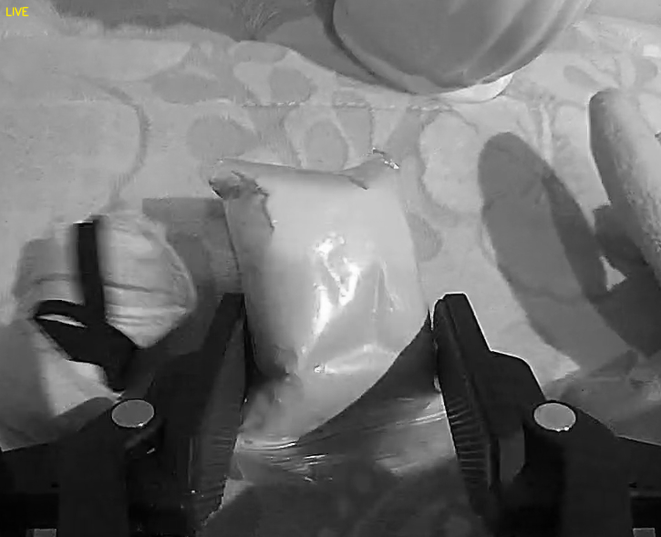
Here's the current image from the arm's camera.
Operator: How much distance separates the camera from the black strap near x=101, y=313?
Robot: 10.1cm
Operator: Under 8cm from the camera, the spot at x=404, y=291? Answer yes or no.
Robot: No
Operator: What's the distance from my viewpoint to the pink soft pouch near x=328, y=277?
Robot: 11.1cm
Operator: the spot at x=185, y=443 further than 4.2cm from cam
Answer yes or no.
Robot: Yes
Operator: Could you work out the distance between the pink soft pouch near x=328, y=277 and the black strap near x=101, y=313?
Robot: 4.5cm
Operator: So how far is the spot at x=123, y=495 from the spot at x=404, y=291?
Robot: 7.0cm
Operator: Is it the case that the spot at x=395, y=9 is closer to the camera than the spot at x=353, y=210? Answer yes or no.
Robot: No
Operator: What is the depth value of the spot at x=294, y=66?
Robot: 17.1cm
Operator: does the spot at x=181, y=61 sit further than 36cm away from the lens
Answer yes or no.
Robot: No
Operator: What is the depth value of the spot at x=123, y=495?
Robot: 6.8cm
